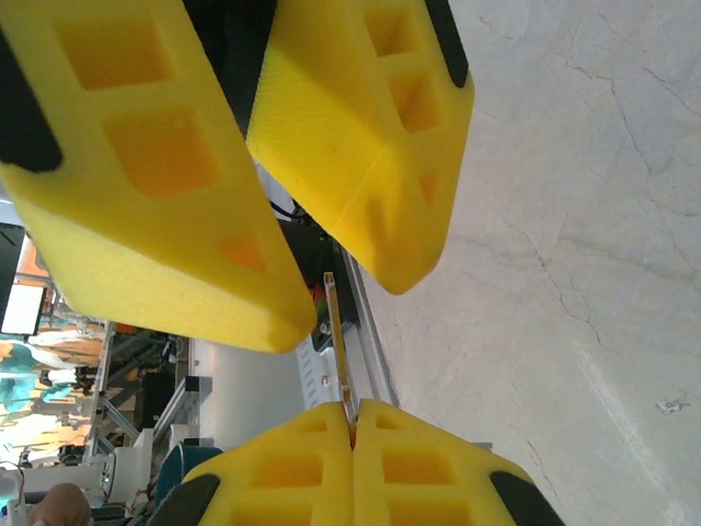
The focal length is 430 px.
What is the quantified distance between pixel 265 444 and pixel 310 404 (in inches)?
15.07

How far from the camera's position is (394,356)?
33.8 centimetres

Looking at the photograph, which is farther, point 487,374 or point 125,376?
point 125,376

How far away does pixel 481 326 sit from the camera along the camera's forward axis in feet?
0.887

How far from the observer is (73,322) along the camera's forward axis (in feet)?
10.997

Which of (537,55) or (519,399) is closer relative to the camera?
(519,399)

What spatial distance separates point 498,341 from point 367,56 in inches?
8.72

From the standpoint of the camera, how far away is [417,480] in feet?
0.237

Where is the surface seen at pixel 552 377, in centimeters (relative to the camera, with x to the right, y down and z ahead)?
(10.9, 5.9, 22.4)

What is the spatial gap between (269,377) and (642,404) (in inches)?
16.82

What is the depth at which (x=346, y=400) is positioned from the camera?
0.086 m

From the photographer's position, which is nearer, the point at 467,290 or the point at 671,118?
the point at 671,118

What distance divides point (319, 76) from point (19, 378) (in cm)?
407.1

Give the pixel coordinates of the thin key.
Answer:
(337, 344)

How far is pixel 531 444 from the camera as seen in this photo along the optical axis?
0.227 metres

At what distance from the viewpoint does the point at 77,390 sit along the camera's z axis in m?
3.342

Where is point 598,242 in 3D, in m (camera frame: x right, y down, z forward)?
(0.128, -0.011, 0.216)

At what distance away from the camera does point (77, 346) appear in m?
3.350
